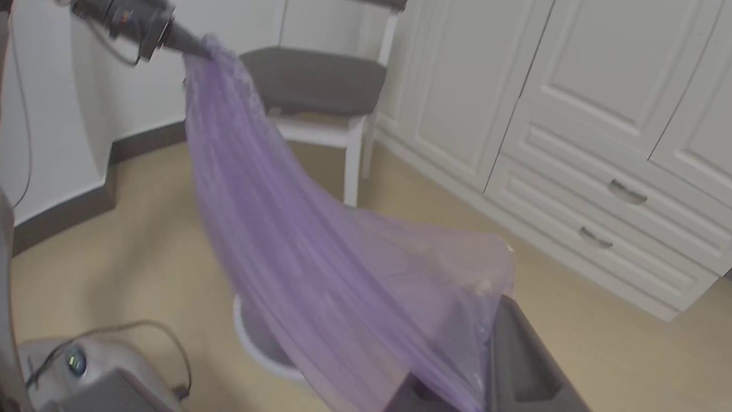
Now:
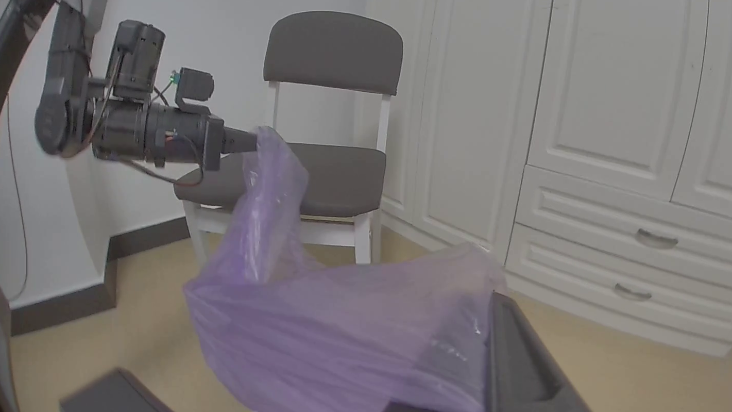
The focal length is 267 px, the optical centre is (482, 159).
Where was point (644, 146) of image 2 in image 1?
[634, 102]
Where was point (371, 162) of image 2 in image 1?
[370, 74]
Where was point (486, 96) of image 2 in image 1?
[492, 24]
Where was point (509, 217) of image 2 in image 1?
[495, 145]
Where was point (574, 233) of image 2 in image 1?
[552, 171]
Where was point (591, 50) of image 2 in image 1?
out of view
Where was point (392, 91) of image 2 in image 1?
[400, 7]
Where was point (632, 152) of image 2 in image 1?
[622, 106]
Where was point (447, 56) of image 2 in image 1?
out of view
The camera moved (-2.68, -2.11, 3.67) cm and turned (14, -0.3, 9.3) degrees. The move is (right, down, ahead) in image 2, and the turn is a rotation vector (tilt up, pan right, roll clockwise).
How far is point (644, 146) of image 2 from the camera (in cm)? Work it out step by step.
Same point in image 1: (634, 102)
Lens distortion: too large to triangulate
Depth ~ 59.9 cm
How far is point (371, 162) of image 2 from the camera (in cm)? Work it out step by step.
Same point in image 1: (370, 74)
Lens distortion: too large to triangulate
Depth ~ 59.5 cm
